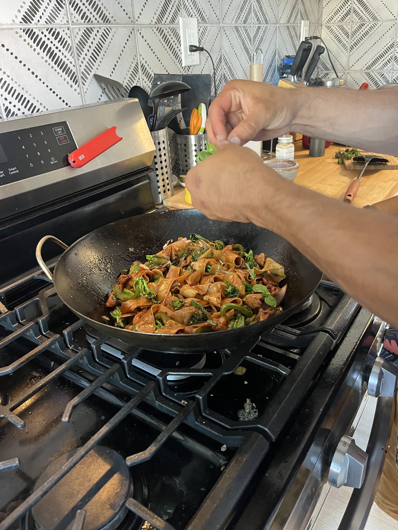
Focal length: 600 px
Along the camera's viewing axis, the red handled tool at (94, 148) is 103.2 centimeters out.
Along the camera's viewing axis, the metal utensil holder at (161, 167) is 122.5 centimeters out.
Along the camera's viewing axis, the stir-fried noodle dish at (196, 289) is 88.6 centimeters out.
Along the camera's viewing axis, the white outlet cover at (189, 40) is 132.8 centimeters out.
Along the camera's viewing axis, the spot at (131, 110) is 109.5 centimeters out.
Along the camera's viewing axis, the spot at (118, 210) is 111.3 centimeters out.
